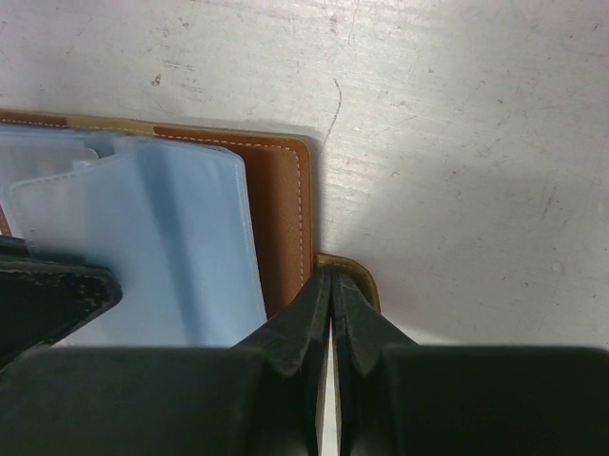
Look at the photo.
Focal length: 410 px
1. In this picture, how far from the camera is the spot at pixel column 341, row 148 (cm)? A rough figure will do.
about 13 cm
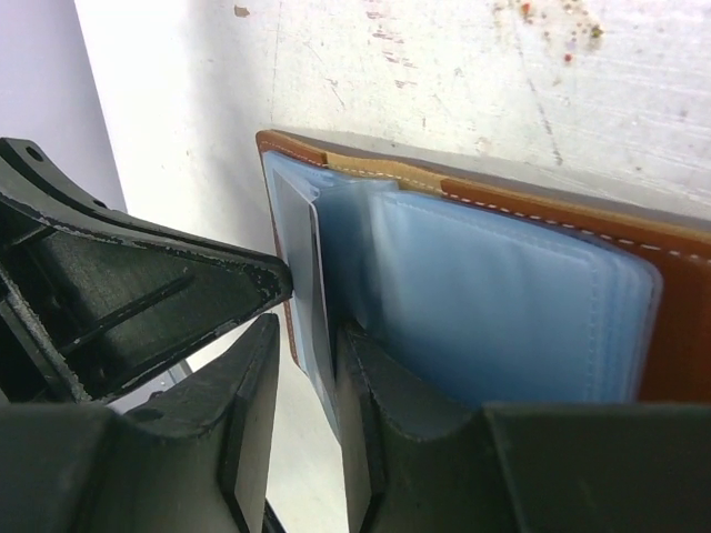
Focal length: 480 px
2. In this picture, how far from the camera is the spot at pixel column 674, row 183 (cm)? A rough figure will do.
about 7 cm
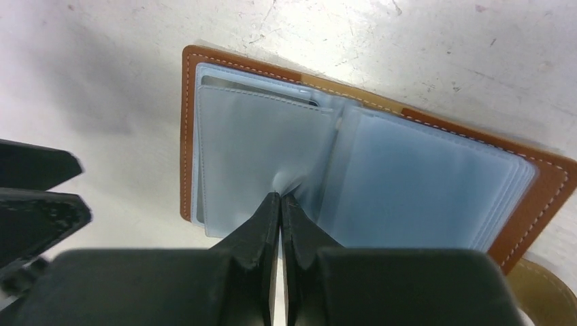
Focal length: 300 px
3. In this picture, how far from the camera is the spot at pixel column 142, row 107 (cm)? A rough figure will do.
about 17 cm
